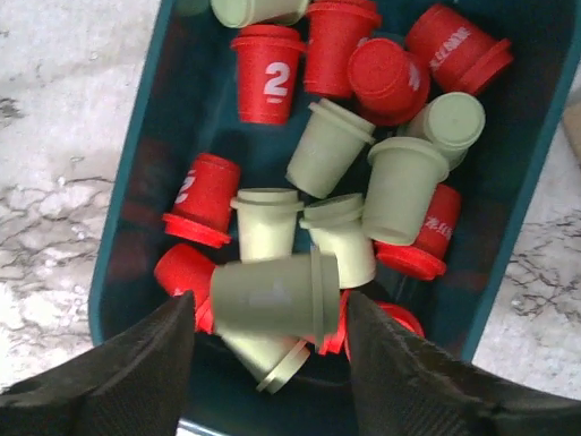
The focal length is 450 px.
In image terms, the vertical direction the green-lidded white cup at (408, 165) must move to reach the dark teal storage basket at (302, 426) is down.
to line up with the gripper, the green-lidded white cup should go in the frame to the left.
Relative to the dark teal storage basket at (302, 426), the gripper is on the left.
